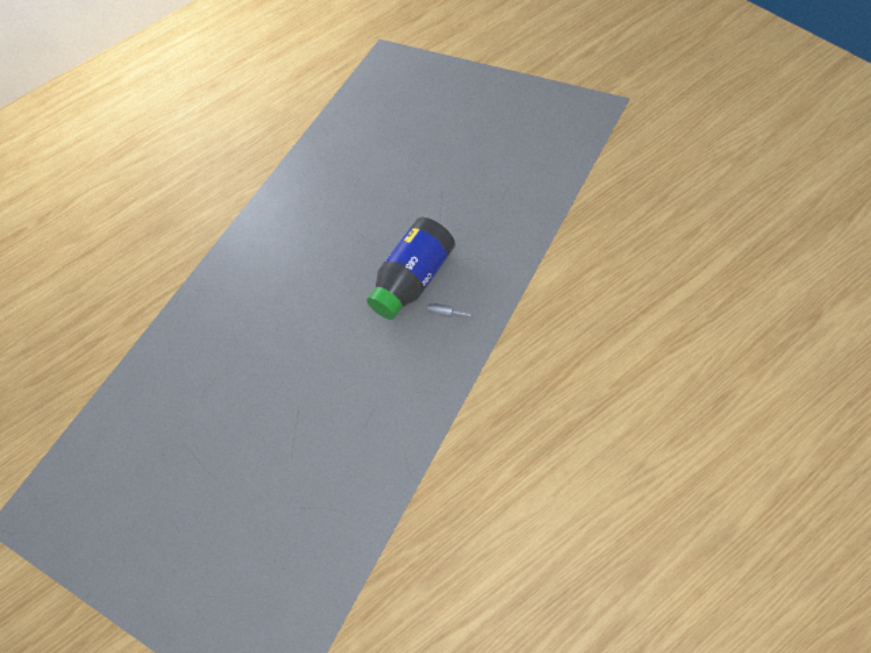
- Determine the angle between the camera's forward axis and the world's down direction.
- 31°
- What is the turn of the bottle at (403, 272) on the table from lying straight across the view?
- 58°
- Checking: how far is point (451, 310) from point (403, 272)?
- 6 centimeters
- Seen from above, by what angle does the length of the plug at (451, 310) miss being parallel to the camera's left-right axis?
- 17°
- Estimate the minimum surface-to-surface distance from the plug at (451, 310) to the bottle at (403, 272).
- 1 centimeter
